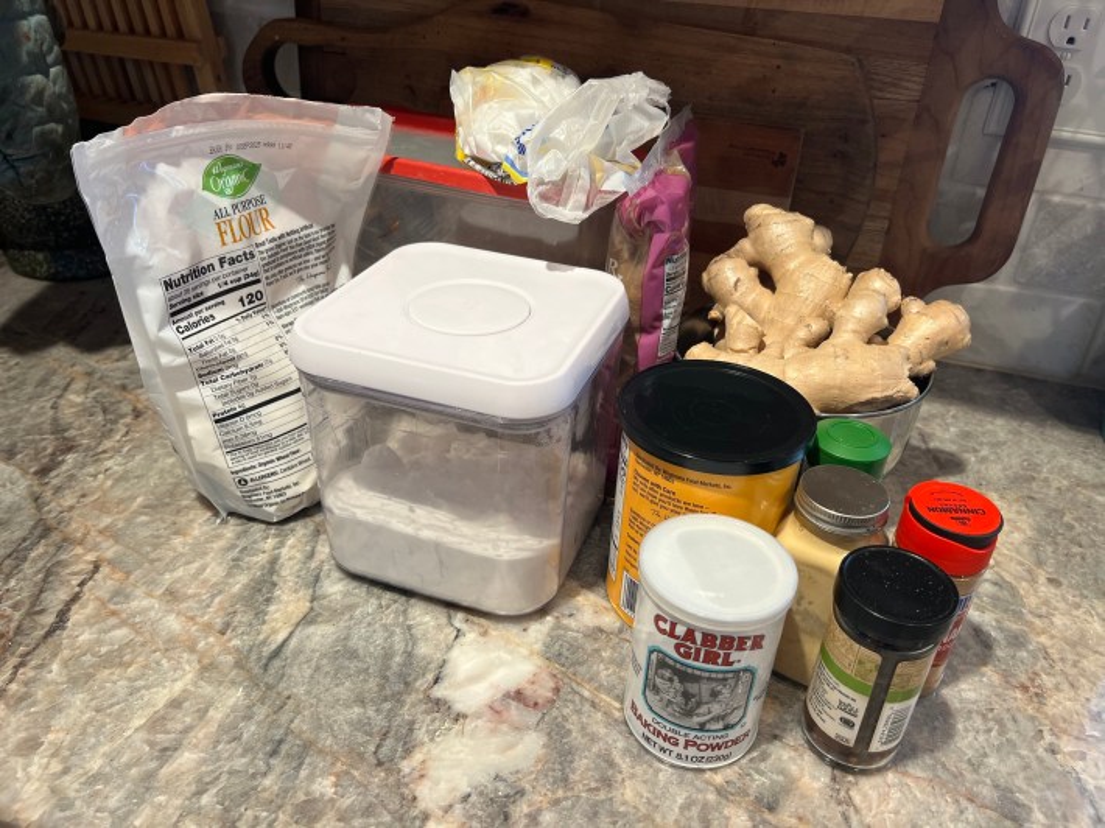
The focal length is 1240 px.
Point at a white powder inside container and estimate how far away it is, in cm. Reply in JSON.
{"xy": [463, 512], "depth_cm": 63.6}
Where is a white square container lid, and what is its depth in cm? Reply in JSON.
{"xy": [464, 330], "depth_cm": 60.4}
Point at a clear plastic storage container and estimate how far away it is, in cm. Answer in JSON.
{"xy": [461, 421], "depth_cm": 59.0}
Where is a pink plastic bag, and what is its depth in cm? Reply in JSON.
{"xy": [654, 246], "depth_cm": 66.6}
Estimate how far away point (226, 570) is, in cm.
67.0
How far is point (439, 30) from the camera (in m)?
0.805
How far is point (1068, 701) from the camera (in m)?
0.613
